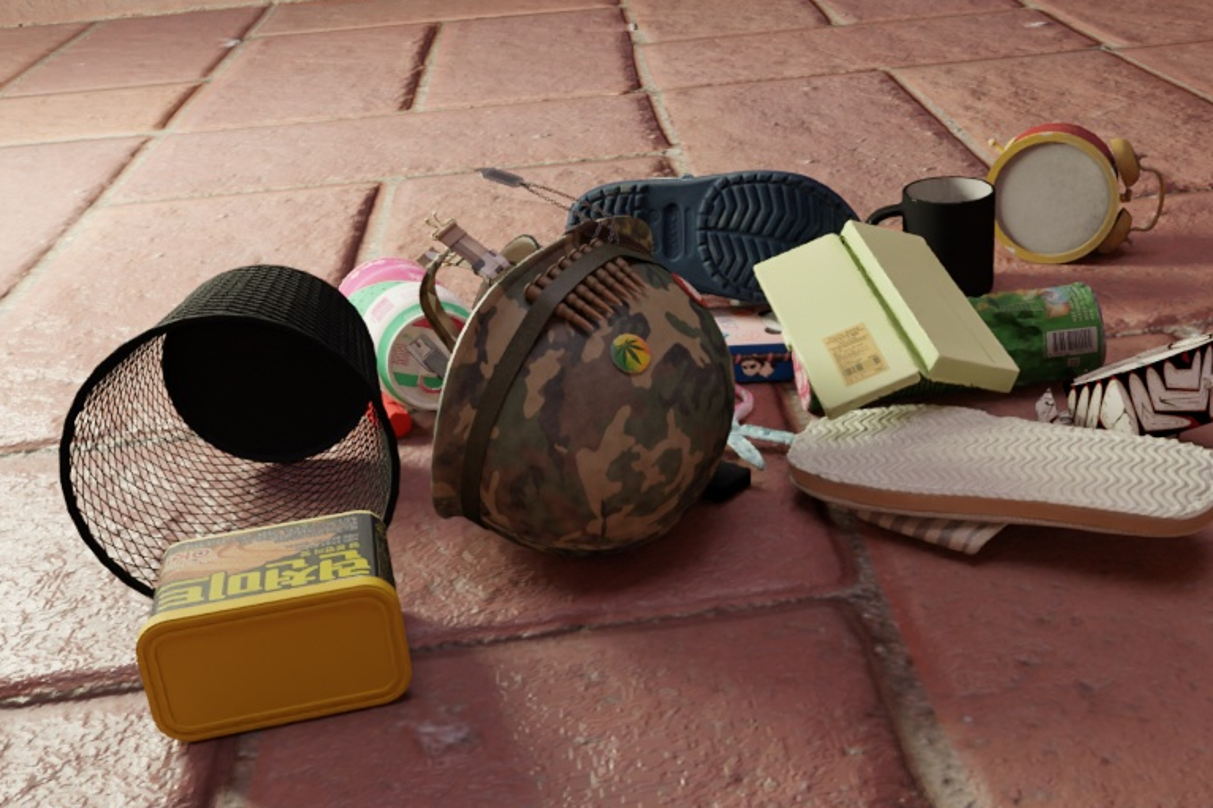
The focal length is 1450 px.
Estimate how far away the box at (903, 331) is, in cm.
99.4
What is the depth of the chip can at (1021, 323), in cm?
105.8
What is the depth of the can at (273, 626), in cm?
78.8
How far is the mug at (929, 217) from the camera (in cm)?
124.2
